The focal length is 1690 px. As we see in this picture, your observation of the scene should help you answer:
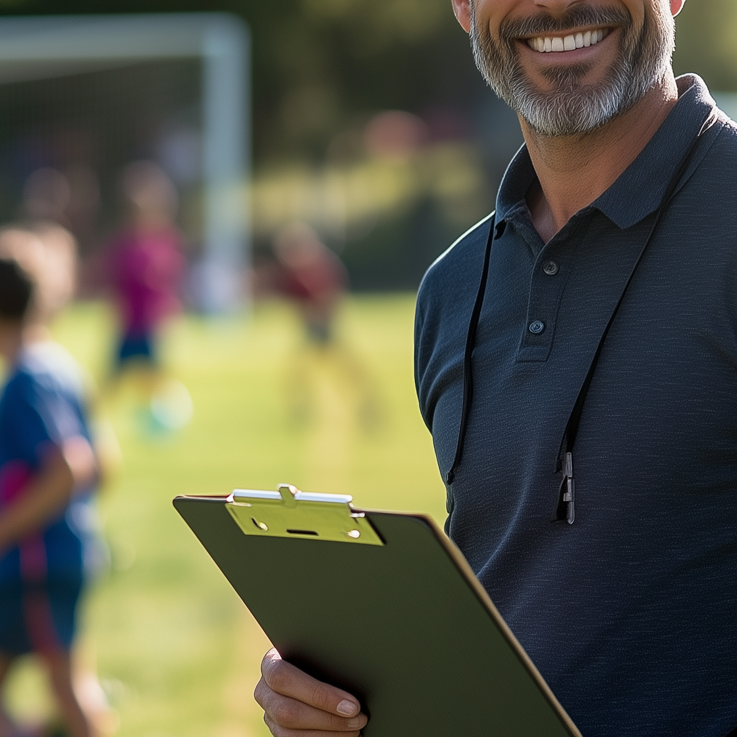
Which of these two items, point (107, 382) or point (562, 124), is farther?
point (107, 382)

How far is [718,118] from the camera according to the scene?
2.06 metres

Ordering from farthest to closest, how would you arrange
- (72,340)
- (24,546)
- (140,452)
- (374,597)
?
(72,340), (140,452), (24,546), (374,597)

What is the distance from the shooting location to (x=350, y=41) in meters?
41.8

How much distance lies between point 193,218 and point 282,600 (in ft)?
81.7

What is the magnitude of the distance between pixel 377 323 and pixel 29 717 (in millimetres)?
18716

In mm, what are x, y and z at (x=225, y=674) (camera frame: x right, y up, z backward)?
(-653, -1399, -7675)

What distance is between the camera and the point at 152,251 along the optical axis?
14.6 meters

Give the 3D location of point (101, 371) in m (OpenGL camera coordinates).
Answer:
(-2.93, -0.03, -18.49)

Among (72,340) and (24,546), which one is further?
(72,340)

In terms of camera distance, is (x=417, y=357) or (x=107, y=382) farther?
(x=107, y=382)

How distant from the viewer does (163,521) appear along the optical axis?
1119 cm

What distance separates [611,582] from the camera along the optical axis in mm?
1952

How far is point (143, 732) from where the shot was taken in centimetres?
674

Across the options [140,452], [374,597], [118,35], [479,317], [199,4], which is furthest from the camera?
[199,4]

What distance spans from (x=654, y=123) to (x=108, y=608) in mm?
6988

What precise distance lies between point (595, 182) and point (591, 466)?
39 cm

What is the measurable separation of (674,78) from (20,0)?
126 ft

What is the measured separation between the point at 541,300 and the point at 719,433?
0.99ft

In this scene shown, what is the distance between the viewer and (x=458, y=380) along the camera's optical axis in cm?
218

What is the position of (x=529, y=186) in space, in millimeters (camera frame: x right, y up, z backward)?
(216, 244, -2265)

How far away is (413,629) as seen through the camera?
1.75m

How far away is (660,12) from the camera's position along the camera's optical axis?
6.78 ft
